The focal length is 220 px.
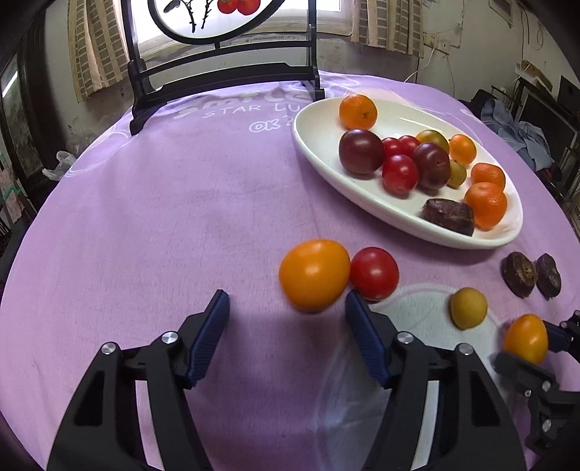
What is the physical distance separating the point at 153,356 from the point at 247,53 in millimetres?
1081

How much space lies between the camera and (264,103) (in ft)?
0.981

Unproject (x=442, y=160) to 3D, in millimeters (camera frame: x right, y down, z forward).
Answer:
(128, -64, 142)

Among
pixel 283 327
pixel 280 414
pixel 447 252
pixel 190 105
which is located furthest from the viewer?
pixel 190 105

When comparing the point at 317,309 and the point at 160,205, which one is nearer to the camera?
the point at 317,309

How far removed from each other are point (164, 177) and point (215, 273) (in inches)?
5.23

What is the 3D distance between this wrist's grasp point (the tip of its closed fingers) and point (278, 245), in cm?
3.4

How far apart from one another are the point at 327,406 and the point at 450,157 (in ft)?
0.941

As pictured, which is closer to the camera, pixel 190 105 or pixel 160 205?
pixel 160 205

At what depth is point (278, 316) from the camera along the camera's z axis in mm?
117

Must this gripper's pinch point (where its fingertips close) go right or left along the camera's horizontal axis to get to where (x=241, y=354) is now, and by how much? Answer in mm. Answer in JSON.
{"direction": "left", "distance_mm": 23}

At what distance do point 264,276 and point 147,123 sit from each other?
40.1 centimetres

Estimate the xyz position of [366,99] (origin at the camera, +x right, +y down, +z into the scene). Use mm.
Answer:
(90, -158, 206)

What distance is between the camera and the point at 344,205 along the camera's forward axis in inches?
6.43

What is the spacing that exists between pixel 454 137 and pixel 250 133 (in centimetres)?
24.9

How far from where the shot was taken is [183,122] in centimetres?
28.0

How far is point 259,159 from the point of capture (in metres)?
0.206

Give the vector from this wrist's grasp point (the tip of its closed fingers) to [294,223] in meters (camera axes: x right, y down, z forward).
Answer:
(0.006, -0.045, 0.025)

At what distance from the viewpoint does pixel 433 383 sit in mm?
84

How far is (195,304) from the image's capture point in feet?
0.395

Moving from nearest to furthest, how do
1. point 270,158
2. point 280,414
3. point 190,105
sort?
point 280,414 → point 270,158 → point 190,105

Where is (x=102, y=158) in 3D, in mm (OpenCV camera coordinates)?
(-286, -125, 241)

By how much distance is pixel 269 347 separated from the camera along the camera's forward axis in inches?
4.18

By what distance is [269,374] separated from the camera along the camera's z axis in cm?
9.7

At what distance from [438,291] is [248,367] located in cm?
12.5

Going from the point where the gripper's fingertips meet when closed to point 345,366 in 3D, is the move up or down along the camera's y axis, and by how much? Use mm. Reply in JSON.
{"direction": "down", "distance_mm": 31}

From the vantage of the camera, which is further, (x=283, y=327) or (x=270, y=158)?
(x=270, y=158)
